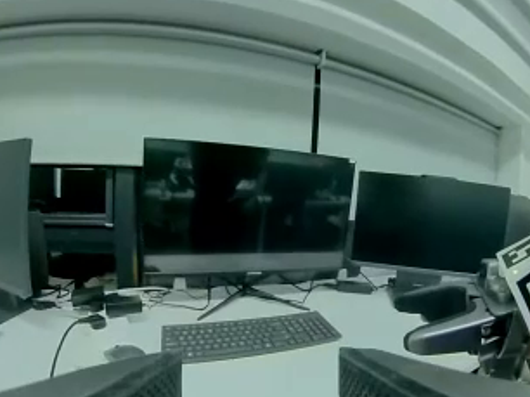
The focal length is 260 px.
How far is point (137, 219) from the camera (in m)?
1.084
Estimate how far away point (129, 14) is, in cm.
82.3
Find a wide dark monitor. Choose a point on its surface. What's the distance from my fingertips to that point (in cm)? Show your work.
Where the fingertips would meet: at (281, 343), depth ≈ 11.0 cm
Wide dark monitor: at (220, 208), depth ≈ 69.1 cm
Forward = object depth - fingertip depth = 69.1 - 11.0 = 58.1 cm
Right of the fingertips ≈ -12.1 cm
Down from the fingertips ≈ -9.3 cm
Total distance = √(forward² + right² + down²) = √(58.1² + (-12.1)² + (-9.3)²) = 60.1 cm
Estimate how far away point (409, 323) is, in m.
0.687
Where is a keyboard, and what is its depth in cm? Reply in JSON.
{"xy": [217, 340], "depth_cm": 55.6}
